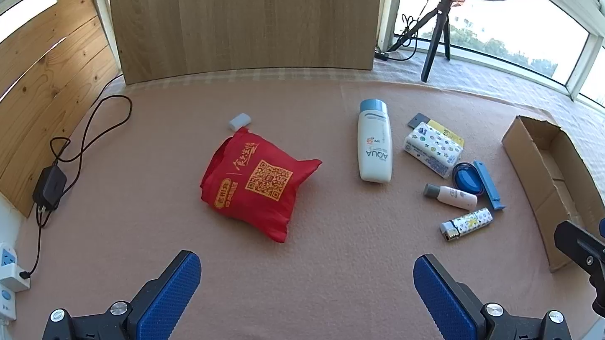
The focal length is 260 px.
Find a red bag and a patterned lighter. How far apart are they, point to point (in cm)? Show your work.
Red bag: at (251, 181), depth: about 24.7 cm
Patterned lighter: at (465, 225), depth: about 25.9 cm
Difference across the image: about 24.5 cm
Depth difference = 25.9 - 24.7 = 1.2 cm
Total distance = sqrt(difference across the image^2 + depth difference^2) = sqrt(24.5^2 + 1.2^2) = 24.5 cm
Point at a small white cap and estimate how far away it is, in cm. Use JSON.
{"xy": [244, 117], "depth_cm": 36.0}
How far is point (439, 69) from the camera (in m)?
0.52
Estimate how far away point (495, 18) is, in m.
0.48
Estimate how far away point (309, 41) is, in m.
0.44
